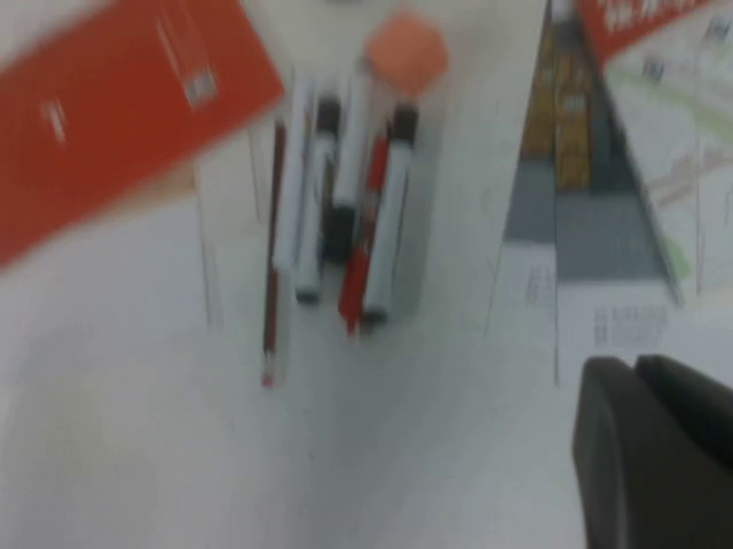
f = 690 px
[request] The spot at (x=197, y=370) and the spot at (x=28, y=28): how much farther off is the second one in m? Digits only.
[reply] 0.187
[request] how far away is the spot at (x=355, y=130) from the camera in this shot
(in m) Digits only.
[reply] 0.444
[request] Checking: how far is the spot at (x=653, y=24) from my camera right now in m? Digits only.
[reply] 0.404
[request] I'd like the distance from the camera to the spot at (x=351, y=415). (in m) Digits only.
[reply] 0.388
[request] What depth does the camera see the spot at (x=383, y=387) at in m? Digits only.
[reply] 0.387
